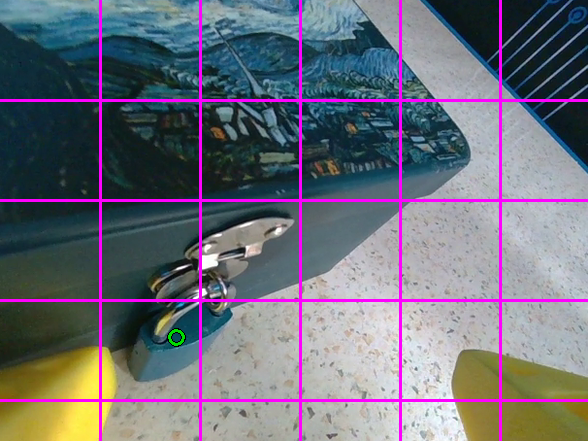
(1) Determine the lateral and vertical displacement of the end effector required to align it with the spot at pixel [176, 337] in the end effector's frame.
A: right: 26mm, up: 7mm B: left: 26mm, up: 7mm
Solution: B
